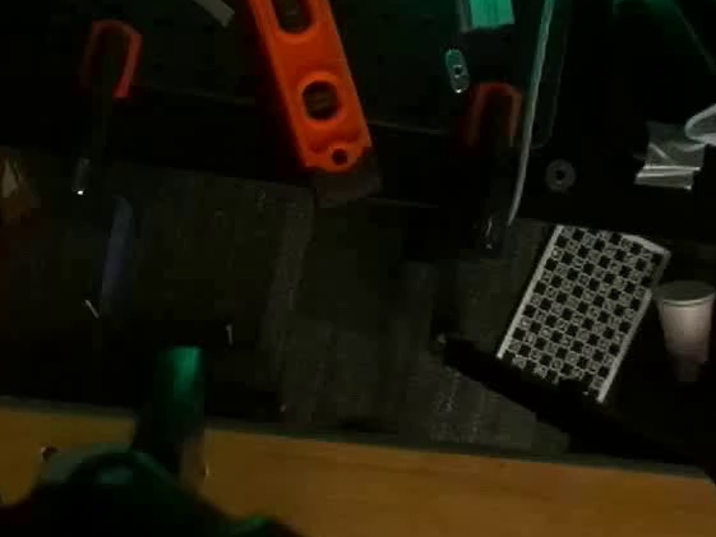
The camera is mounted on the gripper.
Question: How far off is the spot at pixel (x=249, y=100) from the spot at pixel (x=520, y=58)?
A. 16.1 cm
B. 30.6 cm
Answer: A.

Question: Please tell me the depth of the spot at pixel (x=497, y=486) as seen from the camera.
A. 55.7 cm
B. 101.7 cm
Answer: A.

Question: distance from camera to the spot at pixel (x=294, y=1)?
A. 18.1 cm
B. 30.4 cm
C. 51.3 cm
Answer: C.

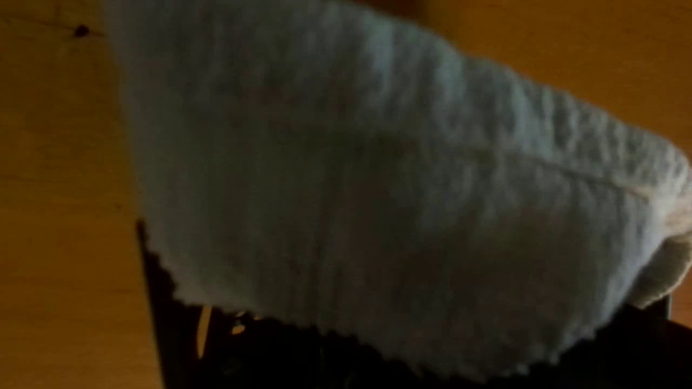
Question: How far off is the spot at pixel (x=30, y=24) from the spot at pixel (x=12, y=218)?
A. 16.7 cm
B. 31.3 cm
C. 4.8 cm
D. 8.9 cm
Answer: D.

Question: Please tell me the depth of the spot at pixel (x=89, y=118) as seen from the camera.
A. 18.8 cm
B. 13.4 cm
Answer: A.

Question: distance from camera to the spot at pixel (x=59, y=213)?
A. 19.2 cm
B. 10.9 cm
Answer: A.

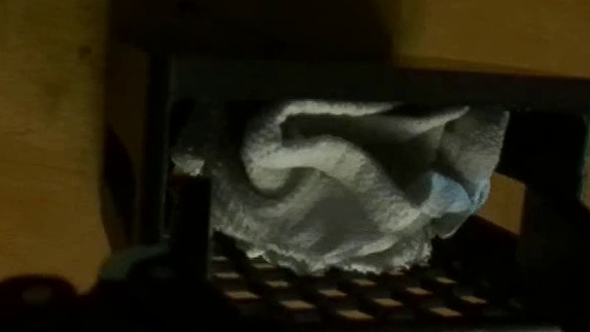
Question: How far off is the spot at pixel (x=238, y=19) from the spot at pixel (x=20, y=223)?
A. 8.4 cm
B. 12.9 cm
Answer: B.

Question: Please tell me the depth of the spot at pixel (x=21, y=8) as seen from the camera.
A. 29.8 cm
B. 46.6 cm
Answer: A.

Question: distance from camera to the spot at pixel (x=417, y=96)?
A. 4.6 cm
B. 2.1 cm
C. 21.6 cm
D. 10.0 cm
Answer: C.

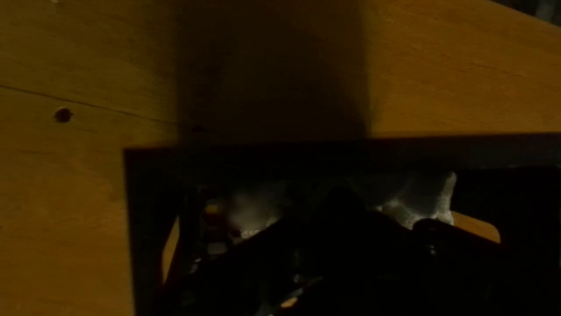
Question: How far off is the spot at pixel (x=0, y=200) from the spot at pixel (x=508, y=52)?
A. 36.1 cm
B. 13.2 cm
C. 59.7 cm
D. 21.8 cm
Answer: A.

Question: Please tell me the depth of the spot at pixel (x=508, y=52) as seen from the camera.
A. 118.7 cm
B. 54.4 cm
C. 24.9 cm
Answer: C.

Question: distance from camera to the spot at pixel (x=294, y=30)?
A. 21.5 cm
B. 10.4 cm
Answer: A.

